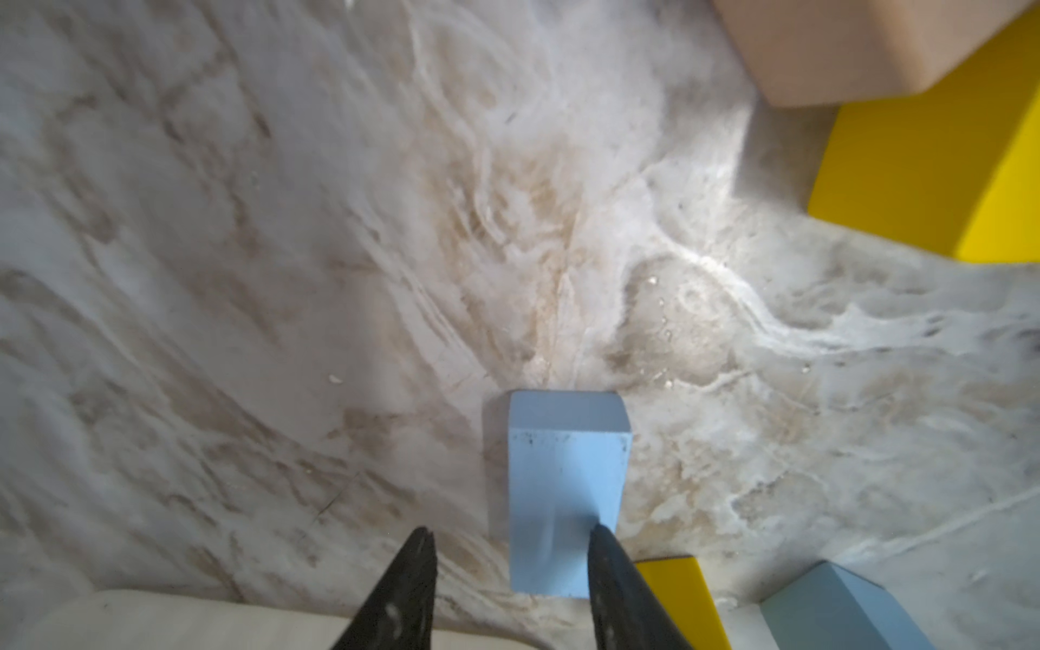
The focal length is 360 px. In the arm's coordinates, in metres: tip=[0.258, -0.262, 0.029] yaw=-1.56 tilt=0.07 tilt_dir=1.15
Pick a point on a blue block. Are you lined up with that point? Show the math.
Blue block: pixel (563, 485)
Going straight down, the gripper lands at: (514, 537)
Gap right in the picture ~ 0.012 m
Gap up in the picture ~ 0.019 m
Picture right, in the arm's axes = (cos(yaw), sin(yaw)) = (cos(-1.56), sin(-1.56)) = (0.011, -1.000)
Picture up, in the arm's axes = (-sin(yaw), cos(yaw)) = (1.000, 0.011)
Move = gap right * picture right + gap up * picture up = 0.012 * (0.011, -1.000) + 0.019 * (1.000, 0.011) = (0.019, -0.012) m
New position = tip + move = (0.258, -0.262) + (0.019, -0.012) = (0.277, -0.274) m
Length of the move = sqrt(0.019**2 + (-0.012)**2) = 0.022 m
Lined up (within 0.02 m)? 0.022 >= 0.02, so no
